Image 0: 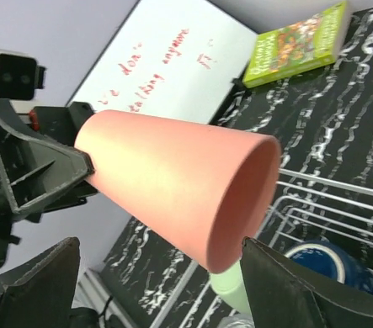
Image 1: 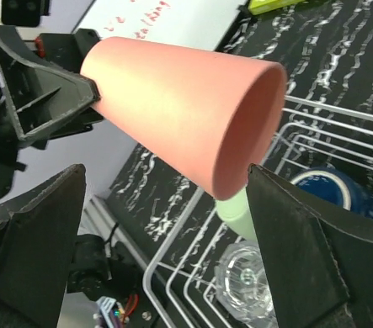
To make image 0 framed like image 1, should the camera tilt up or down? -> Down
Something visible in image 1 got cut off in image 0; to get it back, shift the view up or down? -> Down
